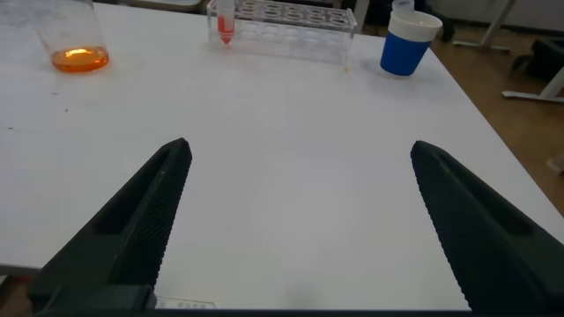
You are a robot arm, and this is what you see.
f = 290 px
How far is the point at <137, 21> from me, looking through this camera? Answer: 571 mm
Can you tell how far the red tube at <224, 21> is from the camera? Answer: 470 mm
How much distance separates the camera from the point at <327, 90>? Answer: 445 mm
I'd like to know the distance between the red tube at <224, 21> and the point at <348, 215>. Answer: 377 mm
